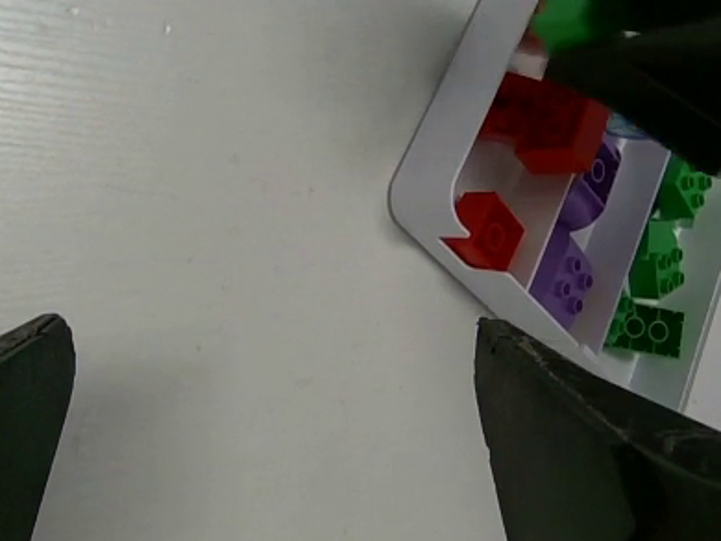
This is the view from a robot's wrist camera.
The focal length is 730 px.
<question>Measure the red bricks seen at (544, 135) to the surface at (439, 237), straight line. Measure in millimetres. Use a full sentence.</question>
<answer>Going straight from the red bricks seen at (544, 135) to the surface at (439, 237) covers 73 mm.</answer>
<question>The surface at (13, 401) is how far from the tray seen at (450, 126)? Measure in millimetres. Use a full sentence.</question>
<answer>In the real scene, the tray seen at (450, 126) and the surface at (13, 401) are separated by 256 mm, point to point.</answer>
